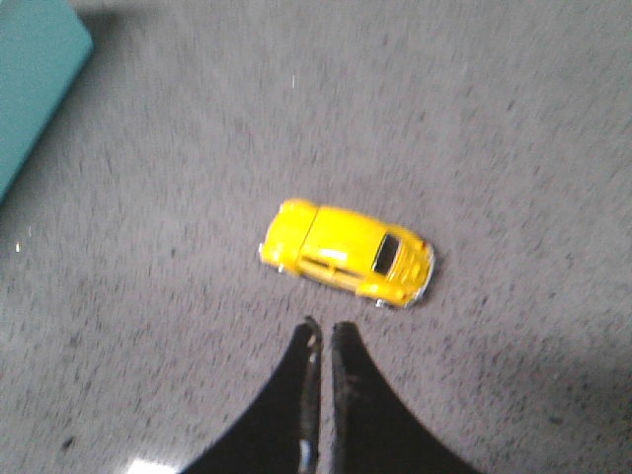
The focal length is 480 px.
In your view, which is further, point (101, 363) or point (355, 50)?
point (355, 50)

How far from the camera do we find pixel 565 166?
0.303m

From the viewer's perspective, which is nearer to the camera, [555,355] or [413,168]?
[555,355]

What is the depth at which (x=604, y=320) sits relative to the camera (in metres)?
0.257

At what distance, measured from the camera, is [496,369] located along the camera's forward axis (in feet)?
0.854

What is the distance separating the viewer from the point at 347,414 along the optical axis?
0.076m

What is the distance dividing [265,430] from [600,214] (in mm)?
275

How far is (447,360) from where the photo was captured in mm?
269

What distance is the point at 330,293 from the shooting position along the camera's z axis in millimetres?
305

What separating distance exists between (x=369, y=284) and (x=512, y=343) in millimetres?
82

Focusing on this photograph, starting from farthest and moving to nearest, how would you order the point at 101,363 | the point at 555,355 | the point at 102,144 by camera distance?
the point at 102,144, the point at 101,363, the point at 555,355

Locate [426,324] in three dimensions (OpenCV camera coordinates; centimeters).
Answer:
(6.2, 5.7, 28.1)

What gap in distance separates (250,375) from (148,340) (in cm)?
7.8

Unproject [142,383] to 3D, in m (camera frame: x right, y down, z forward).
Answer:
(-0.112, 0.100, 0.309)

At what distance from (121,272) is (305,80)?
0.207 meters

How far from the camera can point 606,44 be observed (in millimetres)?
337

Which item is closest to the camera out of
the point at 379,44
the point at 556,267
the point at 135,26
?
the point at 556,267

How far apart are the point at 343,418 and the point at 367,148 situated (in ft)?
0.946

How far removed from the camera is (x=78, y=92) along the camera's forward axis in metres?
0.469

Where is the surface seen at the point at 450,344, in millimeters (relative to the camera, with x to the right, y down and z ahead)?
(73, 66, 272)

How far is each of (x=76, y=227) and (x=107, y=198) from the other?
0.105 feet

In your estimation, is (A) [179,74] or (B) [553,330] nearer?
(B) [553,330]

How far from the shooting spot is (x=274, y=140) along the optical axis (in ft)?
1.234
